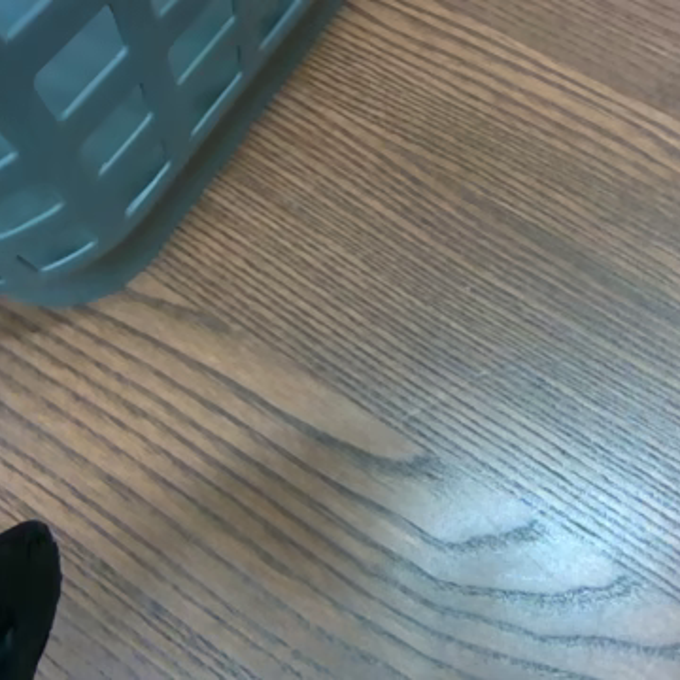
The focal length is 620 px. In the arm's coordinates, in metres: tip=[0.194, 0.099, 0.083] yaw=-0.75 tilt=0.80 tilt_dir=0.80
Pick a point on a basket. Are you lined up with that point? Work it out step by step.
Basket: at (129, 85)
Where the gripper would land, going straight down: (363, 558)
Gap right in the image ~ -0.052 m
Gap up in the image ~ 0.097 m
Image right, in the arm's axes = (cos(yaw), sin(yaw)) = (cos(-0.75), sin(-0.75)) = (0.732, -0.682)
Image up, in the arm's axes = (-sin(yaw), cos(yaw)) = (0.682, 0.732)
Move = gap right * image right + gap up * image up = -0.052 * (0.732, -0.682) + 0.097 * (0.682, 0.732) = (0.028, 0.106) m
New position = tip + move = (0.194, 0.099) + (0.028, 0.106) = (0.222, 0.205) m
Length of the move = sqrt(0.028**2 + 0.106**2) = 0.110 m
Lined up (within 0.02 m)? 0.110 >= 0.02, so no
